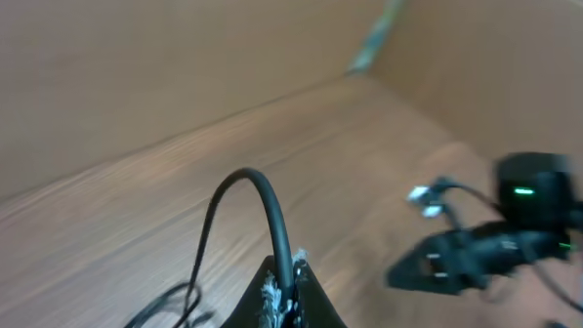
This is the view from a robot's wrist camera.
In this image, the depth of the point at (47, 151) is roughly 46.5 centimetres.
The segment joining the point at (104, 167) and the point at (87, 78) has a length of 17.4 centimetres.
From where the picture was taken, the point at (300, 294) is about 7.0 centimetres away.
Of the point at (310, 54) and the point at (502, 208), the one in front from the camera's view is the point at (502, 208).
The camera is separated from the point at (305, 72) by 85.6 centimetres.
